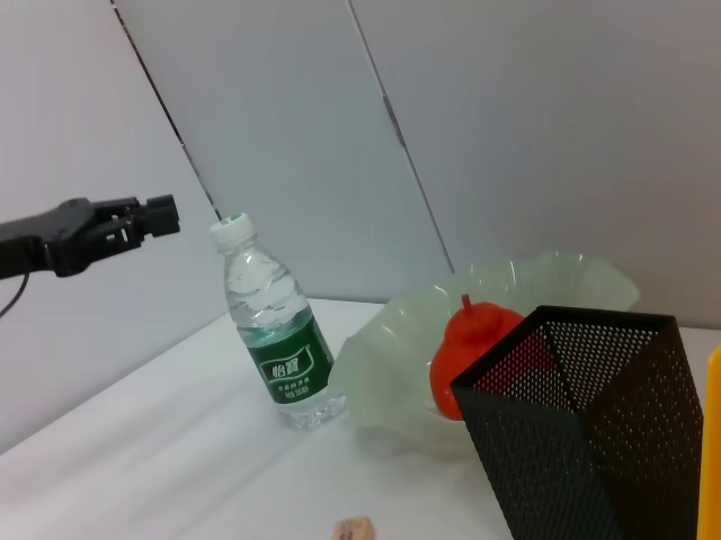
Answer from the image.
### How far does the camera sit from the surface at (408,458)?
46.7 cm

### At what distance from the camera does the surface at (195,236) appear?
92.1 cm

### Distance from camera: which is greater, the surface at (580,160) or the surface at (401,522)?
The surface at (580,160)

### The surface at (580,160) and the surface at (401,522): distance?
27.3 cm

